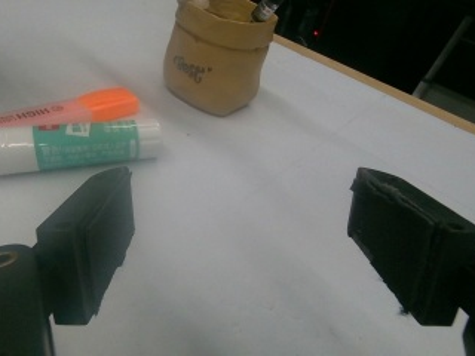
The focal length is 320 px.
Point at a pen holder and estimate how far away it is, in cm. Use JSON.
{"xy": [217, 48], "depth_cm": 23.4}
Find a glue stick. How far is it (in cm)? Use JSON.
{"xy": [23, 149], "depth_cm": 17.0}
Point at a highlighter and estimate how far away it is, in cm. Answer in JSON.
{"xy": [106, 104], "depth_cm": 23.0}
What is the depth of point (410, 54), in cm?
138.2
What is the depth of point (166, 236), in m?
0.170
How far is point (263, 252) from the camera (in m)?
0.174
